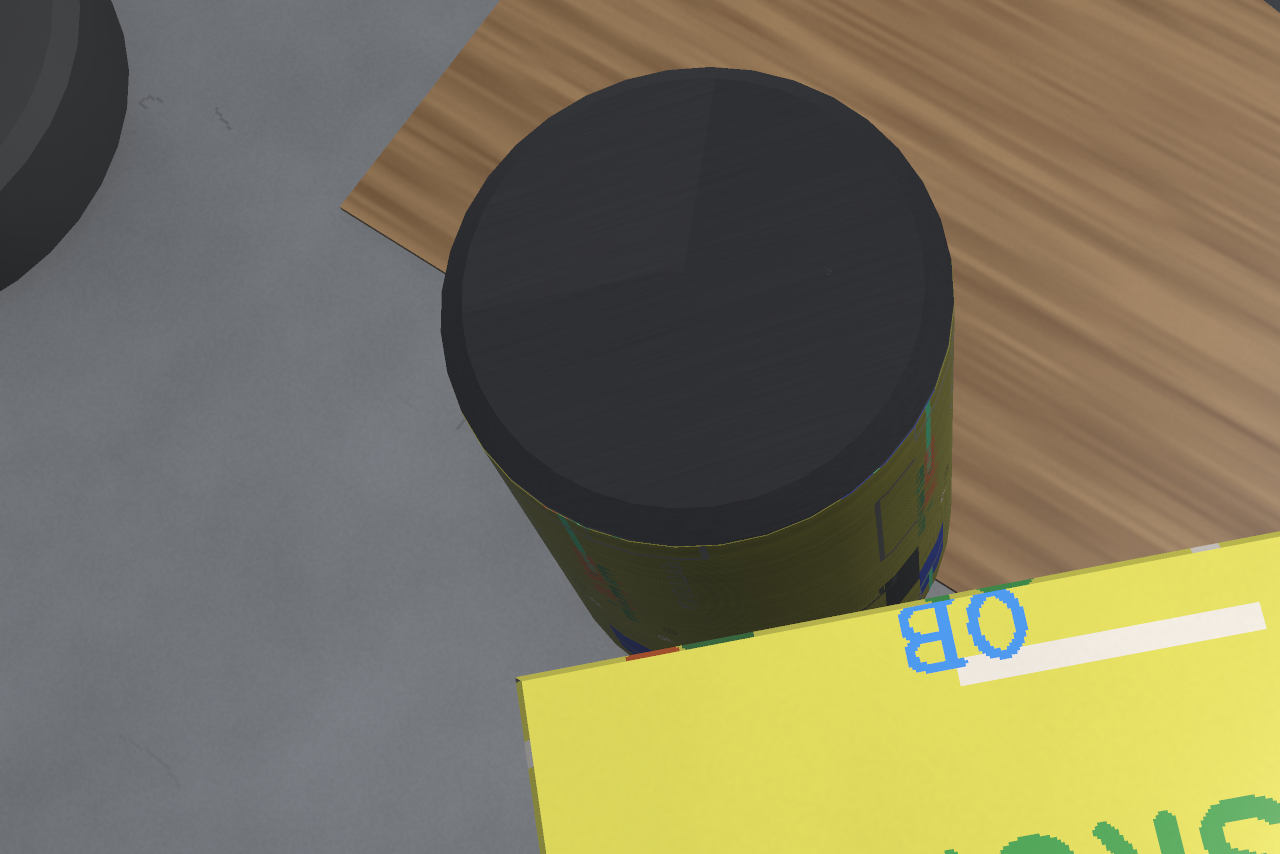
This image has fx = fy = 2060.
Tell me if the point at column 792, row 845 is farther away than the can @ column 712, row 354. Answer yes or no. No
Please compute the straight-line distance between the point at column 792, row 845 and the can @ column 712, row 354. Reply in plain English. I'd say 3.4 inches.
Compare the depth of the point at column 565, row 369 and the point at column 61, row 636. Which is farther? Reply in plain English. Farther: the point at column 61, row 636
